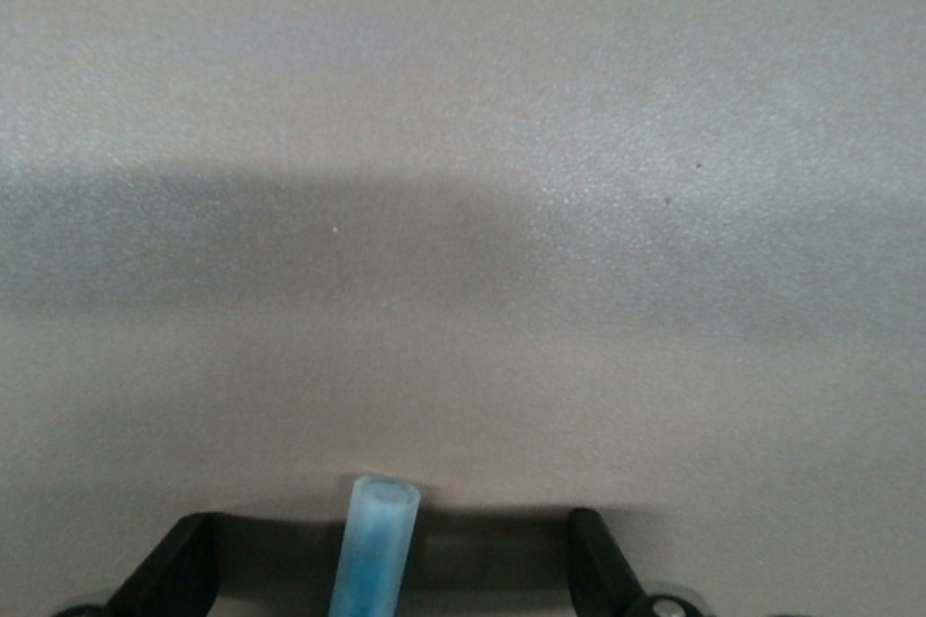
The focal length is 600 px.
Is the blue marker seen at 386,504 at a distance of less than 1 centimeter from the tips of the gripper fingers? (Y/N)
N
